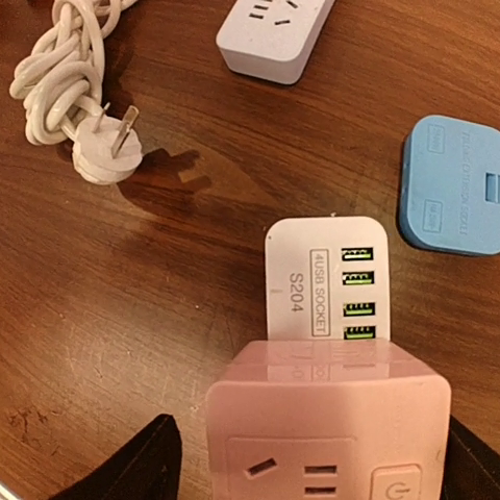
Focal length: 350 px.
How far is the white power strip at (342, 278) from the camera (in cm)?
13.7
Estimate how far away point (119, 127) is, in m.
0.14
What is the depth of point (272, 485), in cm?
7.2
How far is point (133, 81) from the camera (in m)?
0.18
